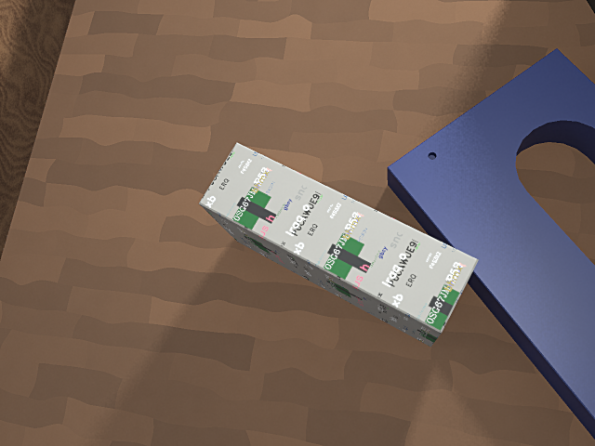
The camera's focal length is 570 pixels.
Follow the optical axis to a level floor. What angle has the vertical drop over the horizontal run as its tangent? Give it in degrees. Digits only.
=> 71
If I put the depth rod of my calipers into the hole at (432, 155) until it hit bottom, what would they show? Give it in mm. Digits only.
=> 4
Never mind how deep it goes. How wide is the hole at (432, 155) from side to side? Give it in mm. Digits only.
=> 5
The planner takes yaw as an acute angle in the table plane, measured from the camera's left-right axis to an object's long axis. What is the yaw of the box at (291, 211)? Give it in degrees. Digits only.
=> 30
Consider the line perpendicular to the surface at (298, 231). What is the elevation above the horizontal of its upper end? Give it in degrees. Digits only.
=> 90
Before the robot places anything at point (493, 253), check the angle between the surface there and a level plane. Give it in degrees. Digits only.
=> 0
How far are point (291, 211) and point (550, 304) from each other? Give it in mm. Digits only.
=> 141
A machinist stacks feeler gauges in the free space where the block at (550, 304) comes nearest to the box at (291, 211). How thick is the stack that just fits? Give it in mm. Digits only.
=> 6
